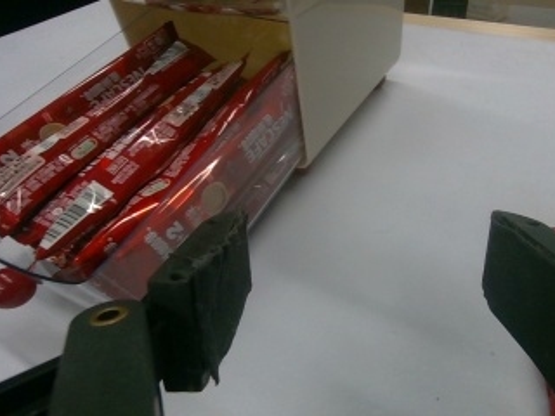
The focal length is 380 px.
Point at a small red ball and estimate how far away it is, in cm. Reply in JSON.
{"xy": [9, 286], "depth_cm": 15.3}
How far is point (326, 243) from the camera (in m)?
0.206
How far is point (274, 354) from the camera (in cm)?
16.5
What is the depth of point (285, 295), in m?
0.185
